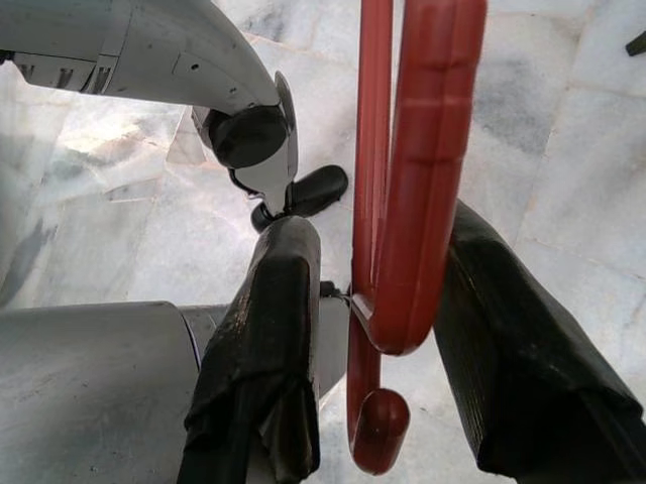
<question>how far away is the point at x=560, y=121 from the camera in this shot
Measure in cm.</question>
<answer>About 64.9 centimetres.</answer>
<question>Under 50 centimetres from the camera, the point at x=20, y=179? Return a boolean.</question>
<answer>False</answer>
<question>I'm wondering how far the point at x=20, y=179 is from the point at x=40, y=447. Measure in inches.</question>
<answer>About 42.5 inches.</answer>
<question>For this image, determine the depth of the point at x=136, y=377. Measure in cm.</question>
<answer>About 14.1 centimetres.</answer>
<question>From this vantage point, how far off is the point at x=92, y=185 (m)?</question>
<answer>About 0.890 metres.</answer>
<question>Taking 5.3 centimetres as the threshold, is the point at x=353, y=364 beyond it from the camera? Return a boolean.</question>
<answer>True</answer>
